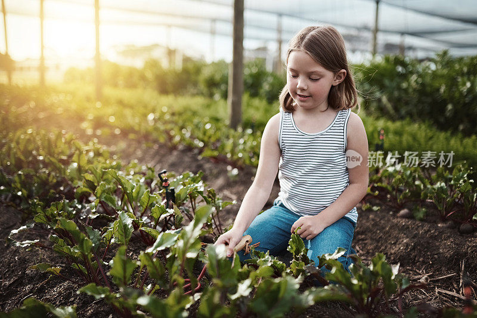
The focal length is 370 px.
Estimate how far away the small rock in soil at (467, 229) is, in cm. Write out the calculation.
Edge pixels: (458, 229), (474, 229)
Physical span ~ 9.5 cm
Apparent span = 474 - 458 = 16 px
Depth = focal length * physical span / apparent span = 370 * 9.5 / 16 = 219.7 cm
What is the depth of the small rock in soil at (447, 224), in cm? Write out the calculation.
Edge pixels: (438, 225), (456, 225)
Physical span ~ 11.5 cm
Apparent span = 456 - 438 = 18 px
Depth = focal length * physical span / apparent span = 370 * 11.5 / 18 = 236.4 cm
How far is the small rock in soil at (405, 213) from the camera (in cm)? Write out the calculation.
Edge pixels: (396, 214), (412, 215)
Physical span ~ 10.1 cm
Apparent span = sqrt((412 - 396)**2 + (215 - 214)**2) = 16 px
Depth = focal length * physical span / apparent span = 370 * 10.1 / 16 = 233.6 cm
